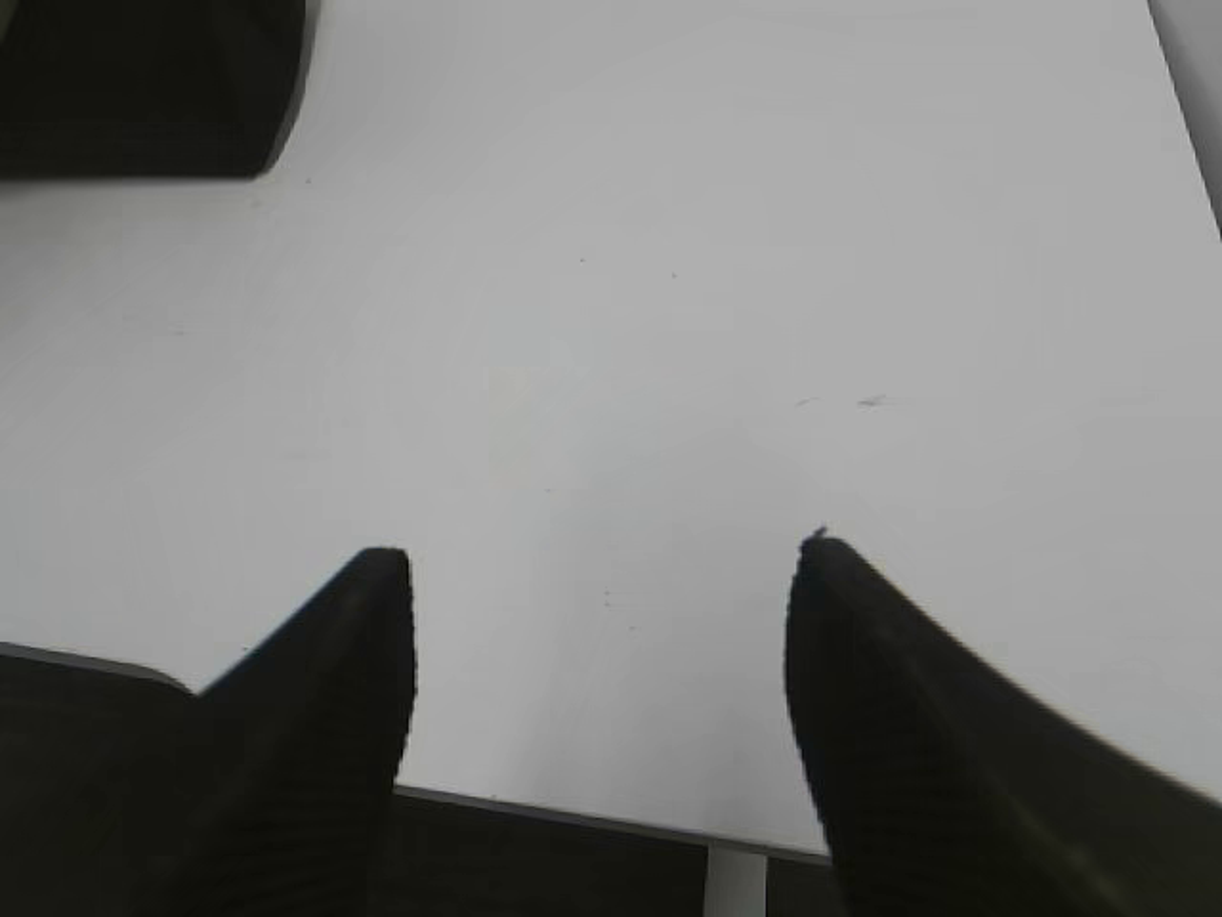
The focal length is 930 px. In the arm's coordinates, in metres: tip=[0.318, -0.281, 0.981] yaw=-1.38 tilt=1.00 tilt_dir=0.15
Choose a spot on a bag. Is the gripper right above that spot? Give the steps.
Bag: pixel (144, 79)
Where the gripper would land: (562, 871)
Offset right in the image ~ -0.183 m
Offset up in the image ~ 0.304 m
Image right, in the arm's axes = (cos(yaw), sin(yaw)) = (cos(-1.38), sin(-1.38)) = (0.190, -0.982)
Image up, in the arm's axes = (-sin(yaw), cos(yaw)) = (0.982, 0.190)
Move = offset right * image right + offset up * image up = -0.183 * (0.190, -0.982) + 0.304 * (0.982, 0.190) = (0.264, 0.237) m
Goal = tip + move = (0.318, -0.281) + (0.264, 0.237) = (0.582, -0.044) m
Length of the move = sqrt(0.264**2 + 0.237**2) = 0.355 m
Lined up (within 0.02 m)? 0.355 >= 0.02, so no
